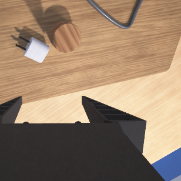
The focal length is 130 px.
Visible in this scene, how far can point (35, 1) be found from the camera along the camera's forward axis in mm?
151

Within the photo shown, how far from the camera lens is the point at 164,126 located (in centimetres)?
51.0

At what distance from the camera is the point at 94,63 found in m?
0.255

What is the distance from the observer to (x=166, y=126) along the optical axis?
1.680ft

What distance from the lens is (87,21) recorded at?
20.2 centimetres

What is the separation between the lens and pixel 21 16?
152mm

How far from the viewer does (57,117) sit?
29.1 centimetres

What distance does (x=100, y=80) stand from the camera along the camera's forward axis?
0.286 metres
